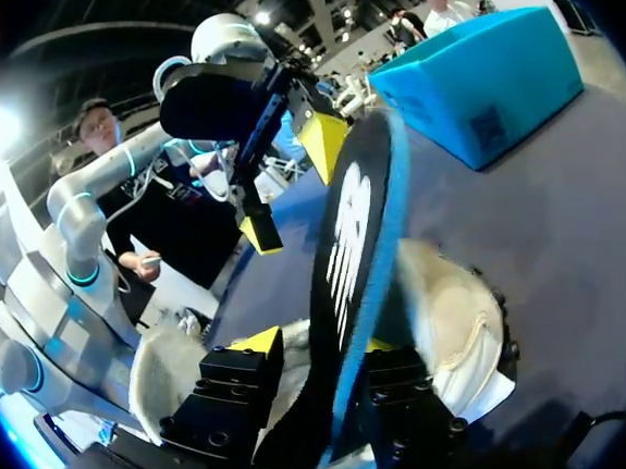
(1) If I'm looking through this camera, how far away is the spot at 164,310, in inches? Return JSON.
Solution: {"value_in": 92.8}
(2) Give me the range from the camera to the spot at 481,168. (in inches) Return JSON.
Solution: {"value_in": 8.3}
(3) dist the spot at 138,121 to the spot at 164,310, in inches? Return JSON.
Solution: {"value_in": 214.8}
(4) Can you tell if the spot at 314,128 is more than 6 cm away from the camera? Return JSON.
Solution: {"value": true}
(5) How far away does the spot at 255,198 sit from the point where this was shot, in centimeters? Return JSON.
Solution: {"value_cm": 20.3}
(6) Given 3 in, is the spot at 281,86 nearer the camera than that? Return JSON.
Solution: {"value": false}
